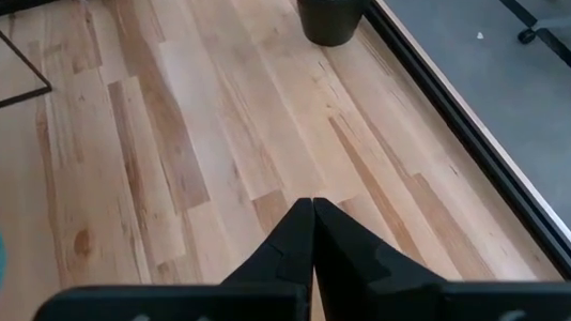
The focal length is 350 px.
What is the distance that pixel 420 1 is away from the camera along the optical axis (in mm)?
1919

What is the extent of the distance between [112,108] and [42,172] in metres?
0.12

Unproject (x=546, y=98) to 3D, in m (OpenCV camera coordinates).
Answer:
(1.202, -0.283, 1.588)

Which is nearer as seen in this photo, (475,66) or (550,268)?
(550,268)

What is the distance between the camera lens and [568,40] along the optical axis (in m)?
1.75

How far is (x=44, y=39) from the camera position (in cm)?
56.1

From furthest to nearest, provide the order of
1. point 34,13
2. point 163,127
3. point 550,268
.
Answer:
point 34,13
point 163,127
point 550,268

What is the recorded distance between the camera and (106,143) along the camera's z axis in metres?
0.47

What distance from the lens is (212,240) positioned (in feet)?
1.32

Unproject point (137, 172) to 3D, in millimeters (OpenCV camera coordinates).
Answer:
(-191, 16, 446)

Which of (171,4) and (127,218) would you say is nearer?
(127,218)

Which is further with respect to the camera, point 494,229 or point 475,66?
point 475,66

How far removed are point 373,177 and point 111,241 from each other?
0.32 m

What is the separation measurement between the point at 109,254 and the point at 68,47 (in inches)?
14.09

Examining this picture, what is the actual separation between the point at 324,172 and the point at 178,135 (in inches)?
8.00

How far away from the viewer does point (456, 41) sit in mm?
1766

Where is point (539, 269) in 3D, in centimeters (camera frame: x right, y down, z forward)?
(27.8, 11.9, 38.2)

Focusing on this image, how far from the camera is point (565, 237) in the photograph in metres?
0.39

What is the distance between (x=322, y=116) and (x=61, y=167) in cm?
35.2

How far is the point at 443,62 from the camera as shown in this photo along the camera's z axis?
1.70 meters

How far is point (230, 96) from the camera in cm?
49.9

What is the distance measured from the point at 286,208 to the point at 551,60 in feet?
6.24

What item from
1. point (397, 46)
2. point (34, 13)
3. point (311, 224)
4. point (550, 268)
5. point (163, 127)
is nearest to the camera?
point (311, 224)
